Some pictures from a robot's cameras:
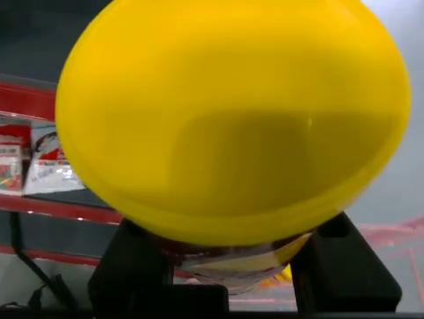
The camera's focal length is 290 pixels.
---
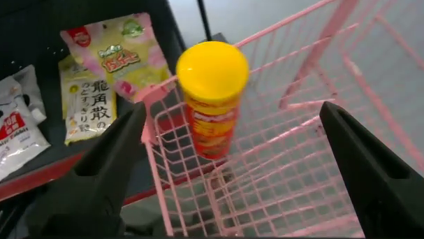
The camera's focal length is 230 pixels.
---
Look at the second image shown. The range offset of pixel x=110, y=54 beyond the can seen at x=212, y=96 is 235 mm.
